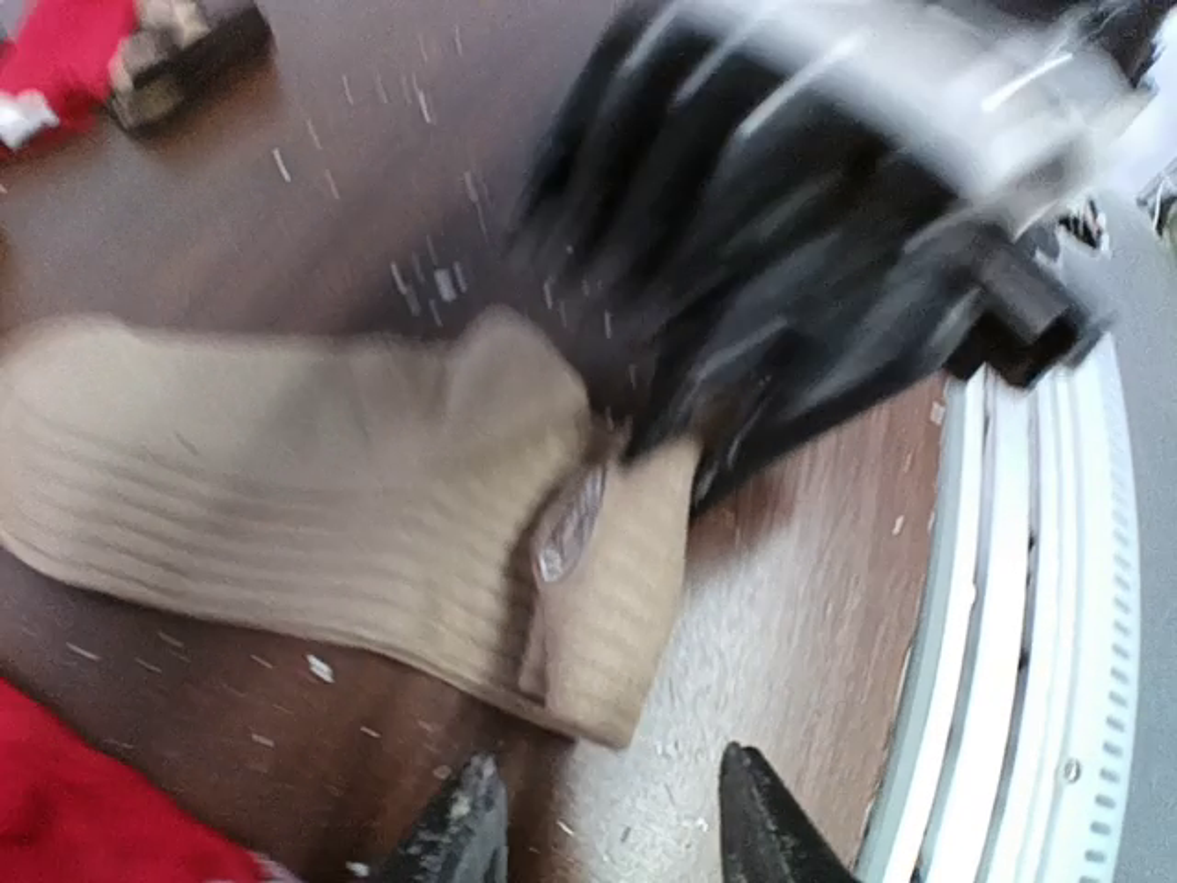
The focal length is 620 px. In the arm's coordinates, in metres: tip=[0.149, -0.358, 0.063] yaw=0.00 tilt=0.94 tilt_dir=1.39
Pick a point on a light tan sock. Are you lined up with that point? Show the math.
Light tan sock: pixel (350, 492)
Spot straight below the gripper: (564, 768)
Gap right in the picture ≈ -0.059 m
Gap up in the picture ≈ 0.064 m
Picture right, in the arm's axes = (cos(yaw), sin(yaw)) = (cos(0.00), sin(0.00)) = (1.000, 0.000)
Picture up, in the arm's axes = (-sin(yaw), cos(yaw)) = (0.000, 1.000)
Move = gap right × picture right + gap up × picture up = -0.059 × (1.000, 0.000) + 0.064 × (0.000, 1.000) = (-0.059, 0.064) m
Goal = tip + move = (0.149, -0.358) + (-0.059, 0.064) = (0.090, -0.294) m
Distance to move = √((-0.059)² + 0.064²) = 0.087 m
Lined up (within 0.02 m)? 0.087 ≥ 0.02, so no
